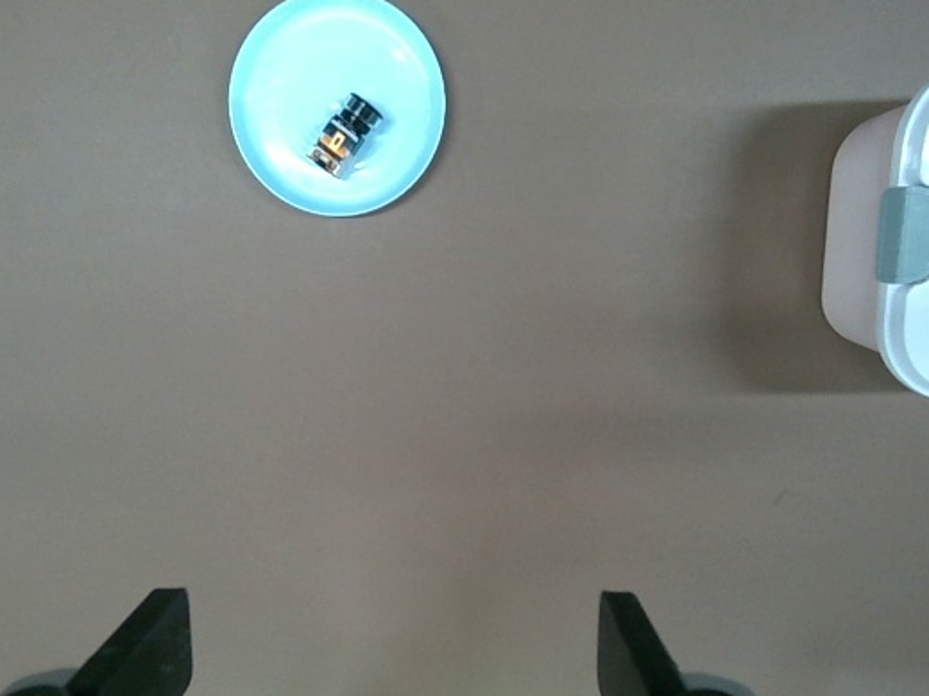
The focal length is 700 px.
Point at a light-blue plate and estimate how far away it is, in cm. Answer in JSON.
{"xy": [328, 45], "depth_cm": 58.9}
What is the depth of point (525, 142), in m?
0.609
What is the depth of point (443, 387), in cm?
65.3
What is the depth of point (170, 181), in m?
0.621
